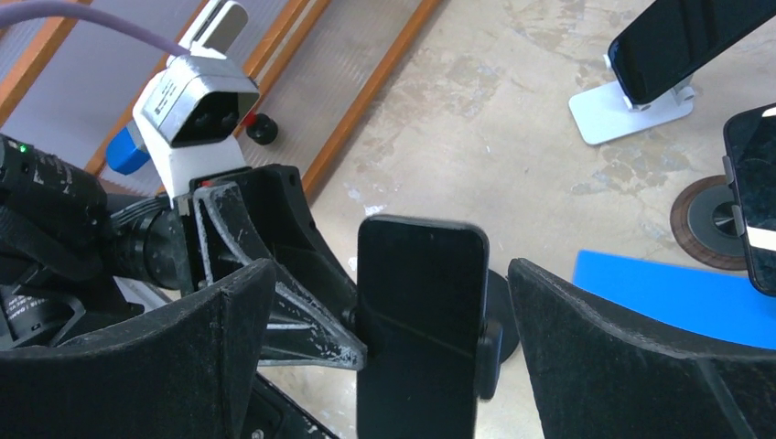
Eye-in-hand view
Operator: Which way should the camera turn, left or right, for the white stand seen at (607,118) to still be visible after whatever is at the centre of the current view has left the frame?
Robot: Right.
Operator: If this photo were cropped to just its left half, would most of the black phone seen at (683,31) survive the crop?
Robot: No.
